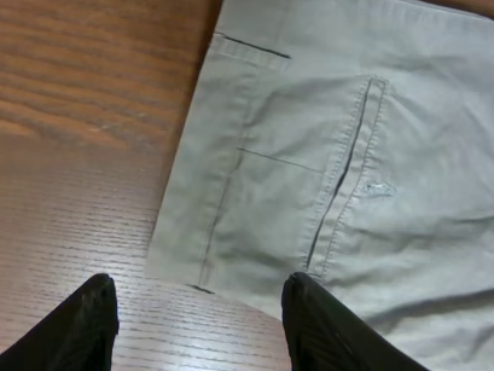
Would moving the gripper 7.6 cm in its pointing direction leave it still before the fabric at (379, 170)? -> yes
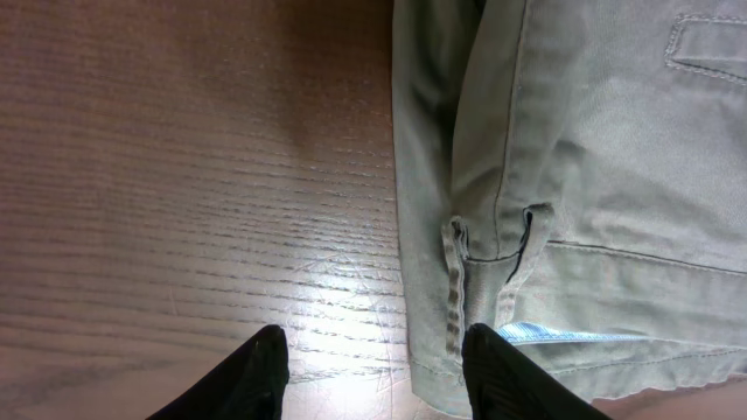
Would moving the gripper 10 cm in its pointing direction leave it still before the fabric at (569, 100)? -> no
